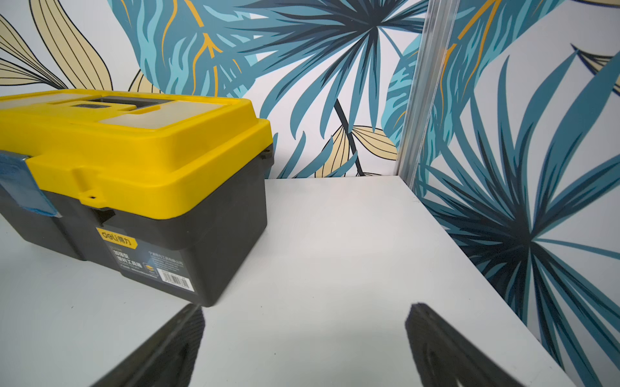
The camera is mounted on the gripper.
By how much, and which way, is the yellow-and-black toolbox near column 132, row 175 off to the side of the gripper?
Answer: Close to 12.3 cm to the left.
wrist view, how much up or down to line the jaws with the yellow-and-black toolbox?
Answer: About 2.8 cm up.
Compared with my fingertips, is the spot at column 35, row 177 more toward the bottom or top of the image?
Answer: The spot at column 35, row 177 is closer to the top edge than the fingertips.
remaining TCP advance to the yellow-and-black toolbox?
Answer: Around 7.9 cm to go.
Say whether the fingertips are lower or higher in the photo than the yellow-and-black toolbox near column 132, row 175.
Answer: The fingertips are lower in the photo.
